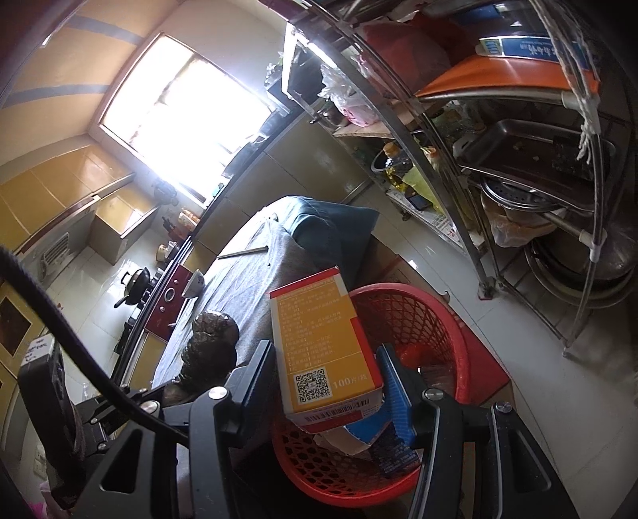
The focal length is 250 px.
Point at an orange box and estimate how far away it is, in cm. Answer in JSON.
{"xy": [331, 383], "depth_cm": 10.0}
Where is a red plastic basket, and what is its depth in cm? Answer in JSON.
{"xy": [399, 314], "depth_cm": 28.2}
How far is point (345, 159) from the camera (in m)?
1.535
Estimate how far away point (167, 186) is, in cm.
189.8
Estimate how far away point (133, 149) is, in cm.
162.8
